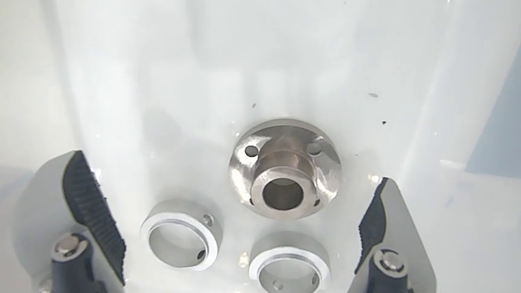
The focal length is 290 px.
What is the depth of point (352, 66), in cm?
12.4
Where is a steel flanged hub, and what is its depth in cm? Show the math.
Pixel: (284, 182)
Opposite edges: (229, 169), (340, 169)
Apparent size = 340 − 229 = 111 px
True size ≈ 5.3 cm
Depth = focal length × true size / apparent size = 290 × 5.3 / 111 = 13.8 cm
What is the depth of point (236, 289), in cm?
20.7
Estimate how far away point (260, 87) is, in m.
0.14
